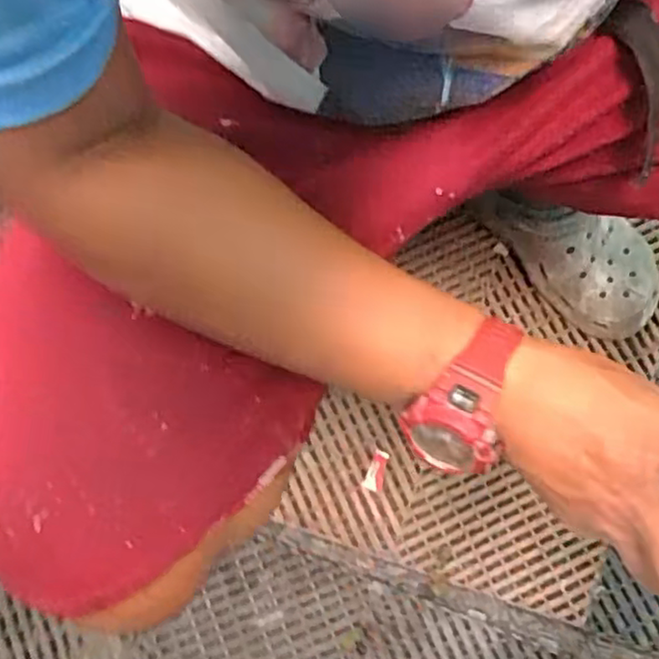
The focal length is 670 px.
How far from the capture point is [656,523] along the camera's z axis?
29.5cm

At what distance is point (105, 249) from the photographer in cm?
31.2

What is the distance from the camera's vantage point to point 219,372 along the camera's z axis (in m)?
0.374

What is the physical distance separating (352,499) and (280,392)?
12.32 inches

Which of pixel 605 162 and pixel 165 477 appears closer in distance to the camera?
pixel 165 477

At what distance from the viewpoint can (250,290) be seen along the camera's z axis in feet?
1.073

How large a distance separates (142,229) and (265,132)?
14.4cm

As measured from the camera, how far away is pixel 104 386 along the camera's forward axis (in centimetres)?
35.3

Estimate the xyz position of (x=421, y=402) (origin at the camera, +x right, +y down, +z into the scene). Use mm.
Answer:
(46, 37, 328)

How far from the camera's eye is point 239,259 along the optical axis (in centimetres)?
32.6

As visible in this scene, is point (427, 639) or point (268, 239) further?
point (427, 639)

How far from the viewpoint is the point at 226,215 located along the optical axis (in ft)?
1.069

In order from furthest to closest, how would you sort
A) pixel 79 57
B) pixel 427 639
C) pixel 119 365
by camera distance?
pixel 427 639, pixel 119 365, pixel 79 57

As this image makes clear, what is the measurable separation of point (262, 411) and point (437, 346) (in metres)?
0.110

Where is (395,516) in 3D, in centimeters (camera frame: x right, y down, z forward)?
(6.8, 19.1, 65.7)

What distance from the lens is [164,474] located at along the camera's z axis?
346 mm

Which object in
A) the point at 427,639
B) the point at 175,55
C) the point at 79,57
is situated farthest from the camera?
the point at 427,639

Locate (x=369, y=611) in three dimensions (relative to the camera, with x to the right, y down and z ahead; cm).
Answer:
(3.9, 27.8, 62.1)

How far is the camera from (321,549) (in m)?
0.654

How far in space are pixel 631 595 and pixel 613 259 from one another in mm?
348

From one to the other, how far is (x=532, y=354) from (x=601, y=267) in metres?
0.416

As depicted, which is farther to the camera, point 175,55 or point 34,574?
point 175,55

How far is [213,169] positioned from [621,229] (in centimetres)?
53.8
